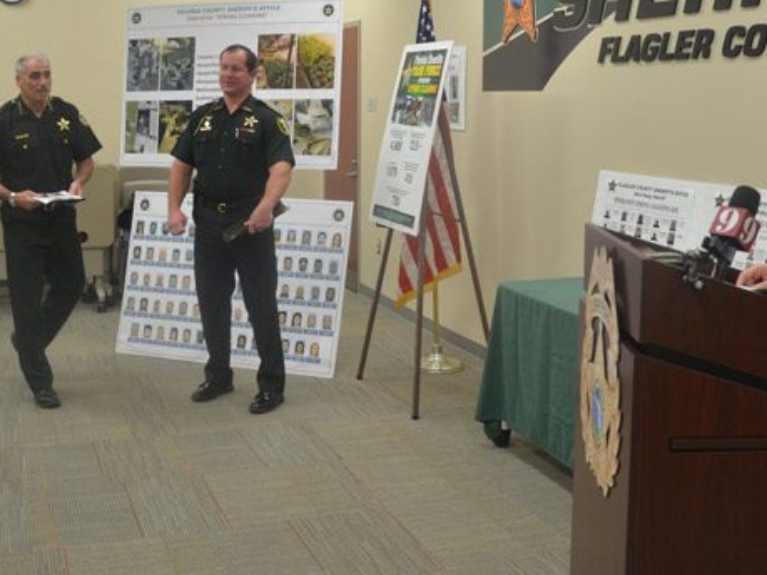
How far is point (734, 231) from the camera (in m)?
1.99
